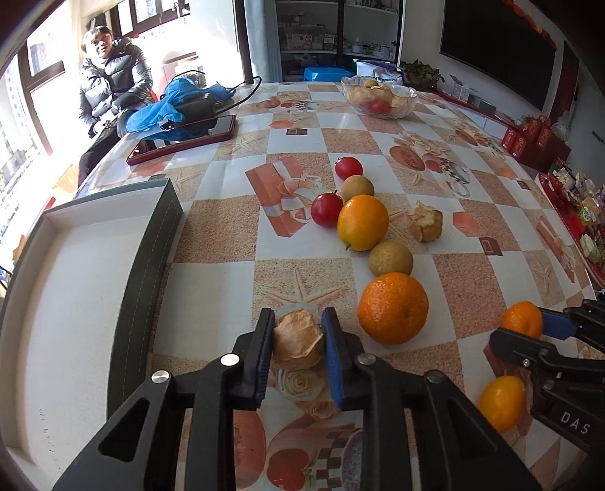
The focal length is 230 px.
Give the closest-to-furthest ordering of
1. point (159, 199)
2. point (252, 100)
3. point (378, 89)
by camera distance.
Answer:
1. point (159, 199)
2. point (378, 89)
3. point (252, 100)

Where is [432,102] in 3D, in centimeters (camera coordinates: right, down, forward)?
(30.9, -35.5, 37.5)

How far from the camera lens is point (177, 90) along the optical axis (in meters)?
0.27

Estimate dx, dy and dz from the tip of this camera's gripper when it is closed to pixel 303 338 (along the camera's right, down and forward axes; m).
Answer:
(0.003, 0.002, -0.030)

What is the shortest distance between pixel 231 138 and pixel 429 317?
0.28 meters

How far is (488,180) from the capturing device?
21.3 centimetres

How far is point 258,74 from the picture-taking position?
3.547ft

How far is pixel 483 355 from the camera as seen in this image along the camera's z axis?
4.17 inches

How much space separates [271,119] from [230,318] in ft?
0.90

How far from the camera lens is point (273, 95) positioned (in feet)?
1.17

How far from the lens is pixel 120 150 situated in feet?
0.91

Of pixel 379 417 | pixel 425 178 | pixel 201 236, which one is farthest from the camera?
pixel 425 178

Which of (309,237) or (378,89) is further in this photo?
(378,89)

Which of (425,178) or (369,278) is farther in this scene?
(425,178)

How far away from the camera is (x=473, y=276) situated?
139mm

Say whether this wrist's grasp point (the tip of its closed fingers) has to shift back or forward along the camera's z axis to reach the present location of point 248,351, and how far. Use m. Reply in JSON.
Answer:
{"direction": "back", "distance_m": 0.046}

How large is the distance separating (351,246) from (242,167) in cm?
13.8

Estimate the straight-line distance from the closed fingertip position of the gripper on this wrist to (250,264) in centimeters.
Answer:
4.7

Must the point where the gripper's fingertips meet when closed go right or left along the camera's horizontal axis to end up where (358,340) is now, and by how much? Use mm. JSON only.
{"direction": "right", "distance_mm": 27}

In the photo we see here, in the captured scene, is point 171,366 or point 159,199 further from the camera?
point 159,199

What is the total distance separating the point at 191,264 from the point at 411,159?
0.807ft

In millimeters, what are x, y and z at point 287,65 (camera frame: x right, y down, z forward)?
(-67, -1429, 1283)

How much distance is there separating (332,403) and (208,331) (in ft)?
0.26

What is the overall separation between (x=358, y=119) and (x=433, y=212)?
0.23 m

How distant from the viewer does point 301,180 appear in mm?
197

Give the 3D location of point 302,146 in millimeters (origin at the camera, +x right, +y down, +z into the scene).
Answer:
(6, -121, 233)

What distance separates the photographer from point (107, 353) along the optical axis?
10.8cm
